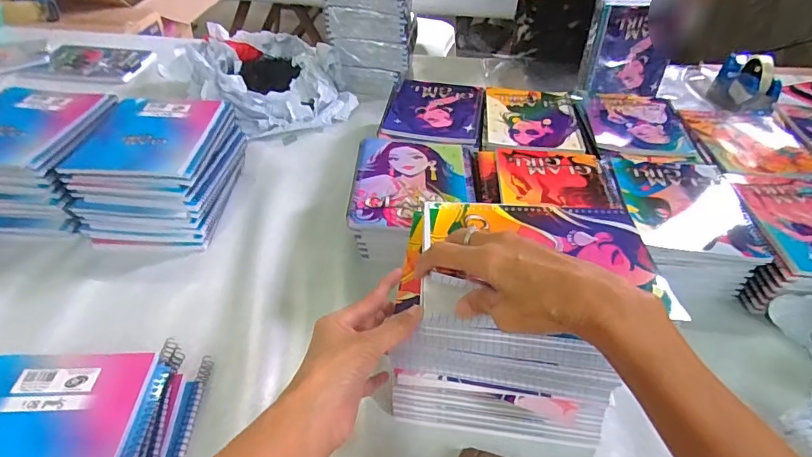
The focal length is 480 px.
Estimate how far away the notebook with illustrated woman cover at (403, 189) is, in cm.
64.9
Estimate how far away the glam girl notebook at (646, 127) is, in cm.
79.7
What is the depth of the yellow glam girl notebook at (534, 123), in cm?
80.6
